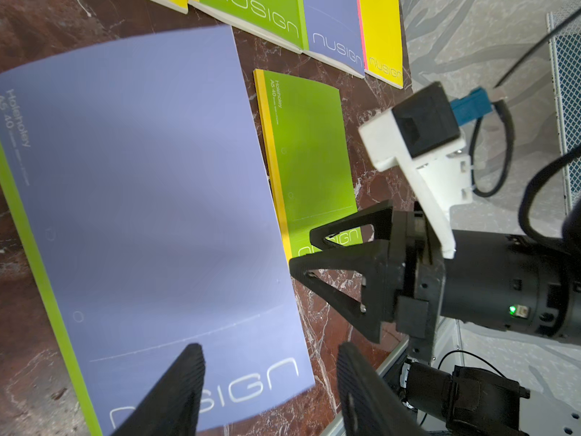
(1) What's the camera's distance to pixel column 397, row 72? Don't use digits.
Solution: Four hundred ninety-five millimetres
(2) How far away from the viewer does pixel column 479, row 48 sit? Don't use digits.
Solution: Five hundred forty-nine millimetres
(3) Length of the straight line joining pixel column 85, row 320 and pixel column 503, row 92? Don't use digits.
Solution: Seven hundred forty-eight millimetres
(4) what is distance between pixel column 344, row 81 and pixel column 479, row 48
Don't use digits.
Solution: Three hundred eighty-four millimetres
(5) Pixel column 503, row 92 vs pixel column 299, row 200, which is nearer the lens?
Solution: Pixel column 299, row 200
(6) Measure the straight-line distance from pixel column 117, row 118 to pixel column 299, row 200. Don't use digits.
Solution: One hundred ninety-six millimetres
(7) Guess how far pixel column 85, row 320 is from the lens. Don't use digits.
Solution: One hundred forty-four millimetres
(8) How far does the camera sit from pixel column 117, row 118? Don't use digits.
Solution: One hundred eighteen millimetres
